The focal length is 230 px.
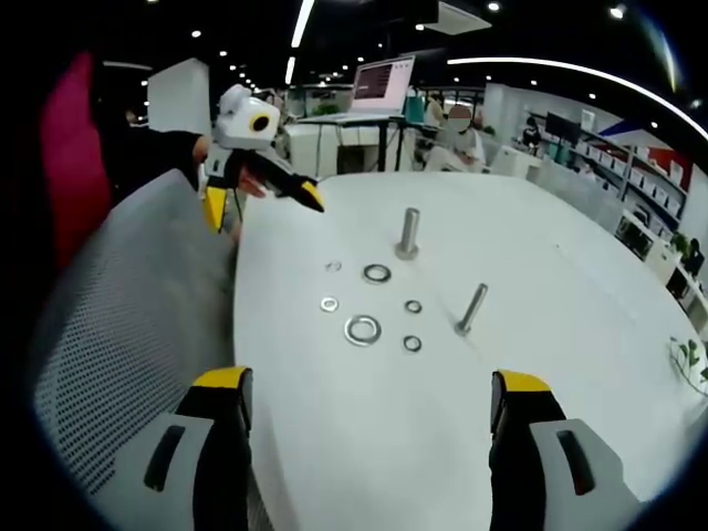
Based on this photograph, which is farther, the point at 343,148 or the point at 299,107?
the point at 299,107

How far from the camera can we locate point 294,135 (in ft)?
6.28

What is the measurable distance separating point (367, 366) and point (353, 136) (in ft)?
7.08

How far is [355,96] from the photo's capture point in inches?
32.11

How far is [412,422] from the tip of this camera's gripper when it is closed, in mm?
70

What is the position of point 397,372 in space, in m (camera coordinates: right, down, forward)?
(0.030, 0.087, 0.188)

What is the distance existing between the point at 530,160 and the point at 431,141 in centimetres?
169.8

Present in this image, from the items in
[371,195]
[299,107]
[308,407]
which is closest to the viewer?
[308,407]

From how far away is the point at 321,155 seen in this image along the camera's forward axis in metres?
1.95

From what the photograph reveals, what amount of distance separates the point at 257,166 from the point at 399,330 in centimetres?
26.0

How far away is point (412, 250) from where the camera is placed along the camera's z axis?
1.030 ft

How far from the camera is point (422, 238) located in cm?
36.6

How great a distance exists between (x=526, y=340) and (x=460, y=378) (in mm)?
101

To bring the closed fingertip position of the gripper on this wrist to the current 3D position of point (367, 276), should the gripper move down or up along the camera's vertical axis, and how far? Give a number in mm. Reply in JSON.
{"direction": "up", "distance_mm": 56}

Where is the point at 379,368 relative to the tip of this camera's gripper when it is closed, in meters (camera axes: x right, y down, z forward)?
(0.011, 0.023, 0.065)

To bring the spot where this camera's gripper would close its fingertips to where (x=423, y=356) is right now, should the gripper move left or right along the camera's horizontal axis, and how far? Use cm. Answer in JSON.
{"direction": "right", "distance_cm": 5.1}

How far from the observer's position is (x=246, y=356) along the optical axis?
0.19 metres

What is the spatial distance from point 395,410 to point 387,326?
0.285 feet

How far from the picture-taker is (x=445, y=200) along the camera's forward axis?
51.0 centimetres

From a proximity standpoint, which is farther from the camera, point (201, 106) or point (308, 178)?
point (201, 106)

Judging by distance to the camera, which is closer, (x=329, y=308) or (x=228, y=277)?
(x=329, y=308)

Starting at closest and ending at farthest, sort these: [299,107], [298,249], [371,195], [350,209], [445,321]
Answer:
[445,321], [298,249], [350,209], [371,195], [299,107]

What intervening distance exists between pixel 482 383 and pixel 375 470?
0.392 ft

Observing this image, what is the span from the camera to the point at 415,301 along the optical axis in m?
0.26

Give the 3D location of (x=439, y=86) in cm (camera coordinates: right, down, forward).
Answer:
(150.9, -360.0, 335.7)

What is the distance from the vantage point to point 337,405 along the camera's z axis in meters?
0.16

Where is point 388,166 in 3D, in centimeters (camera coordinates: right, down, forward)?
(25.5, -101.1, 210.6)
